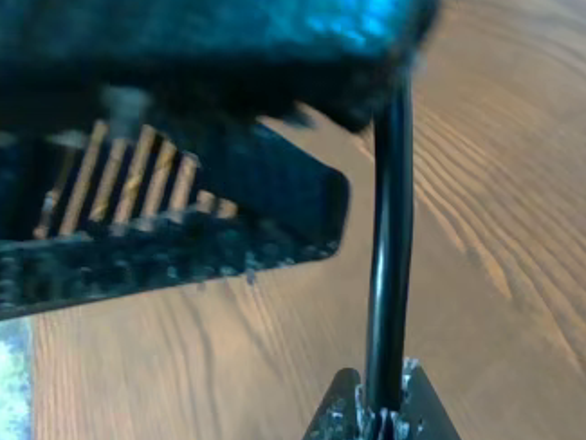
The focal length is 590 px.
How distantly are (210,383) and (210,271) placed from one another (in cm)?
45.0

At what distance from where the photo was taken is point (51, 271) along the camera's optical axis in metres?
0.111

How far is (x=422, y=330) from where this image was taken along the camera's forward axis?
0.440 meters

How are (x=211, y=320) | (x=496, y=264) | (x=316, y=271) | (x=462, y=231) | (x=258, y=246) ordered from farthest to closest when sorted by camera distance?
(x=211, y=320) > (x=316, y=271) > (x=462, y=231) > (x=496, y=264) > (x=258, y=246)

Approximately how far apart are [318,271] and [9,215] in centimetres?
43.7

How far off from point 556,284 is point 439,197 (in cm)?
14.4

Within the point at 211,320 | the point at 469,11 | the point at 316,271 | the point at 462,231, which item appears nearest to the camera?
the point at 462,231

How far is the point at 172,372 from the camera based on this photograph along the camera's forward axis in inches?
22.57

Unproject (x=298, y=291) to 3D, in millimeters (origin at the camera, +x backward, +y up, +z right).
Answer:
(-542, -65, 7)

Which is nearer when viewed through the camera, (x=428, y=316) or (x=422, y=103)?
(x=428, y=316)

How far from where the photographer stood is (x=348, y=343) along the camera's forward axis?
0.473m

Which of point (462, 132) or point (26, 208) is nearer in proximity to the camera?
point (26, 208)

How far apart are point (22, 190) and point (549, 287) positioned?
37.1cm

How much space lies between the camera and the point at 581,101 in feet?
1.591

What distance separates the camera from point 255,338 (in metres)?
0.538

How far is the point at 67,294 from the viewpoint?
0.112 meters

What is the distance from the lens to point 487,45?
0.606m

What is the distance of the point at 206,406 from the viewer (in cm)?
52.1

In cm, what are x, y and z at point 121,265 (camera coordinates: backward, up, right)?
(-11.0, -0.8, -3.0)

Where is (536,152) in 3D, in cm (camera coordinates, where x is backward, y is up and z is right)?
(-48.1, 5.8, 20.9)

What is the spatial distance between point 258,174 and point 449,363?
34.2 centimetres

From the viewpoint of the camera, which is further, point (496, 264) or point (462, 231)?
point (462, 231)

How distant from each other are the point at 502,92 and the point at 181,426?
16.81 inches
